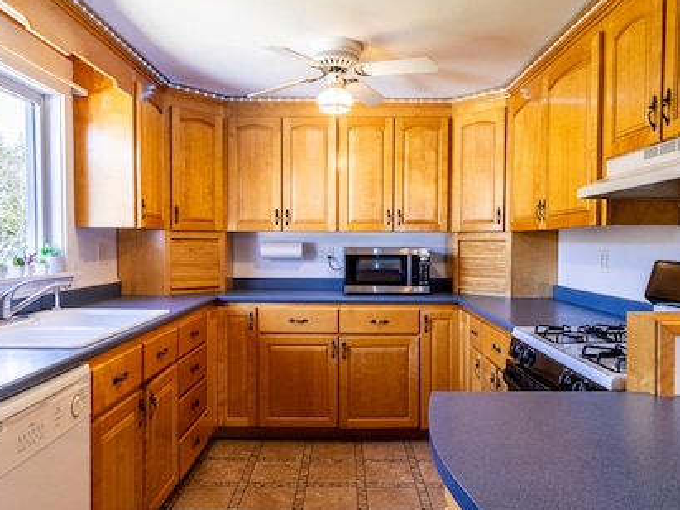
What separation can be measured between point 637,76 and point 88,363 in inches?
84.4

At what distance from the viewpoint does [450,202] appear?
3417mm

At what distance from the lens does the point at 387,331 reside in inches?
124

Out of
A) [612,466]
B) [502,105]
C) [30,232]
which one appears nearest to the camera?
[612,466]

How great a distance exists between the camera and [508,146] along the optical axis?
3153mm

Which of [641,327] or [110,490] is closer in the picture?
[641,327]

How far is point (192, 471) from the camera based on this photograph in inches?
108

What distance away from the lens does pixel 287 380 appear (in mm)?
3160

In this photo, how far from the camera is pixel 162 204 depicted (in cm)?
310

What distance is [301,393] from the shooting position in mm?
3153

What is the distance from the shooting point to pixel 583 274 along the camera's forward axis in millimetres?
2796

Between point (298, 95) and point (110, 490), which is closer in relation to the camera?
point (110, 490)

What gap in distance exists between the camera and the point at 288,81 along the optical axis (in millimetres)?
3156

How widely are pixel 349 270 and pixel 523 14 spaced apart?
1867 millimetres

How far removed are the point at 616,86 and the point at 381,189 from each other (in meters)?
1.69

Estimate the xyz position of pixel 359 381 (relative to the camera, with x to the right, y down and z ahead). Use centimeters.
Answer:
(13, 82, 315)

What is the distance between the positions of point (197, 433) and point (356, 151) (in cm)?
203

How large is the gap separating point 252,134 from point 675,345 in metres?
2.94

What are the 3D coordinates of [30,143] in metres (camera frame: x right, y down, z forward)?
(-1.57, -0.56, 2.63)

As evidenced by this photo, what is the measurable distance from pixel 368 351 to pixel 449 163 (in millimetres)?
1401

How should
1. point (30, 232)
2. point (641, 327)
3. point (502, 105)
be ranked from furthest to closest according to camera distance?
point (502, 105) → point (30, 232) → point (641, 327)

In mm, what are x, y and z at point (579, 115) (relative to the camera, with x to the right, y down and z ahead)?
(1072, -620, 2205)

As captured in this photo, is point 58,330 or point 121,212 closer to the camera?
point 58,330
